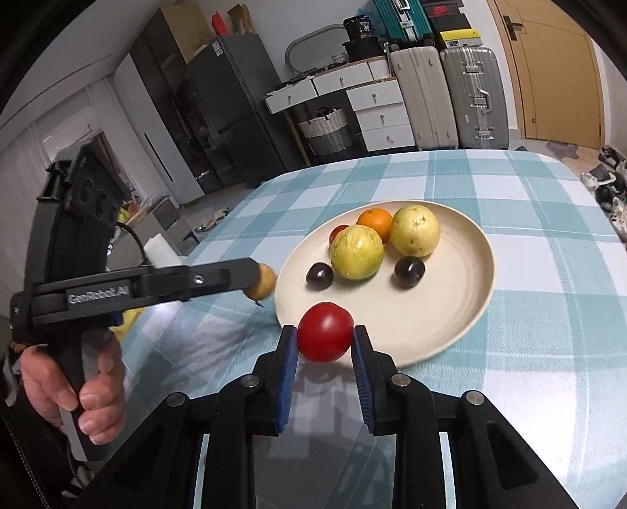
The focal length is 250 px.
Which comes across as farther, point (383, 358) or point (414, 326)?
point (414, 326)

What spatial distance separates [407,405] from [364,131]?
1.747 metres

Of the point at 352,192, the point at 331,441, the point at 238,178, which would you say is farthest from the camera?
the point at 238,178

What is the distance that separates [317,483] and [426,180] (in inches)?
15.23

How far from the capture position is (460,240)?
20.8cm

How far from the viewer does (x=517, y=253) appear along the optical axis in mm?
178

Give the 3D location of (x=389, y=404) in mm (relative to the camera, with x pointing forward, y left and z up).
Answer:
(68, -25, -49)

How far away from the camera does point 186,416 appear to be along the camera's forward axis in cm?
5.8

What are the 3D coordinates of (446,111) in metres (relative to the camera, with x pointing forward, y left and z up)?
(1.165, -0.785, 0.890)

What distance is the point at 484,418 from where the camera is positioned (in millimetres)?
48

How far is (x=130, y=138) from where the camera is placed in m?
2.374

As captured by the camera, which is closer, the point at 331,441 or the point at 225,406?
the point at 225,406

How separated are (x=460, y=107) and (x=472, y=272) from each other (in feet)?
4.856

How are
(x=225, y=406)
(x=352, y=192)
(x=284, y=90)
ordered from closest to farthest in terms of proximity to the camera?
(x=225, y=406), (x=352, y=192), (x=284, y=90)

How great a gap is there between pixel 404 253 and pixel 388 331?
7.3 cm

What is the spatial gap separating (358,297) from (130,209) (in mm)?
1535

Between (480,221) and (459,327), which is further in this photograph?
(480,221)

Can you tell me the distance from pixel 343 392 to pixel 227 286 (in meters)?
0.108

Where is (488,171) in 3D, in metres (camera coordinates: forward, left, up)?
(0.299, -0.267, 0.135)

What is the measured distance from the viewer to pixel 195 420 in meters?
0.061

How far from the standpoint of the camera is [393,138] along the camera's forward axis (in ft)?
4.847

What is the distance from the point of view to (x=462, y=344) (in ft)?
0.477

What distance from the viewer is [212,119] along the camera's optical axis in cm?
188.6
